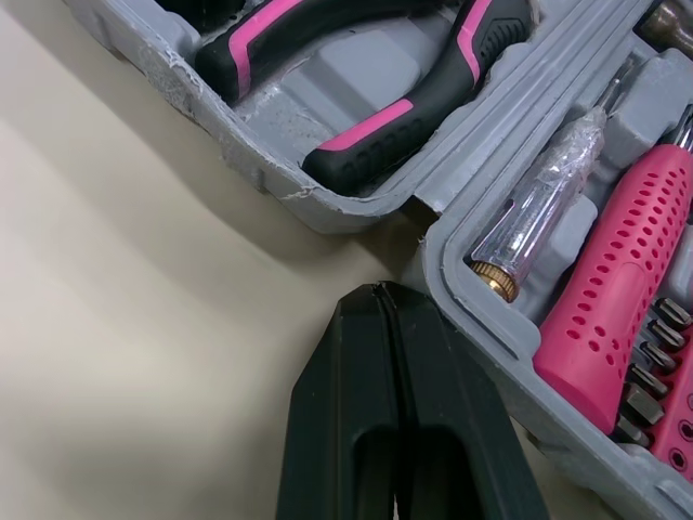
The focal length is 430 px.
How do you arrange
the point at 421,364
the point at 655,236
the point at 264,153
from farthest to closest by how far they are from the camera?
the point at 655,236, the point at 264,153, the point at 421,364

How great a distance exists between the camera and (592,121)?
4.68 inches

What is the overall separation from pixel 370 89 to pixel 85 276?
0.082 metres

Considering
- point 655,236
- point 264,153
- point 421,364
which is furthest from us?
point 655,236

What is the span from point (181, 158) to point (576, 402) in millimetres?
101

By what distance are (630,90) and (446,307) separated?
4.09 inches

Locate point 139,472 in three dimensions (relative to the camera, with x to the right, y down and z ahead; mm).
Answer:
(-38, 39, 77)

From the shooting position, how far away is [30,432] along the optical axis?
2.96 inches

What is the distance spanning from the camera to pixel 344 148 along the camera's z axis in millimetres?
93

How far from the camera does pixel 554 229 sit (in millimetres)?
107

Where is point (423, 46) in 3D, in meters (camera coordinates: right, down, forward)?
(0.023, -0.063, 0.126)

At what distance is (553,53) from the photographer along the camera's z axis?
12.3 centimetres

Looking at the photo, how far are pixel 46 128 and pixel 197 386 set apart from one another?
0.068 m

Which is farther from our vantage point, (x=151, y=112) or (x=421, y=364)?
(x=151, y=112)

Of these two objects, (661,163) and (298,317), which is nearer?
(298,317)

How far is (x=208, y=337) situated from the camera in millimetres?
89

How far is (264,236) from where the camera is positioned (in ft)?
0.327

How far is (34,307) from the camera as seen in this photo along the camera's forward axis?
8.3 cm

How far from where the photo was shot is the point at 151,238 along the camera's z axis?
3.67 inches

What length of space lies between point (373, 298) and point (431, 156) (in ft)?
0.122

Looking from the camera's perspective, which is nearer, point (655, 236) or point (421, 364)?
point (421, 364)

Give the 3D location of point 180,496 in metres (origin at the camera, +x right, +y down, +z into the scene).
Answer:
(-0.031, 0.044, 0.078)

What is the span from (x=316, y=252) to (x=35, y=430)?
0.064 meters
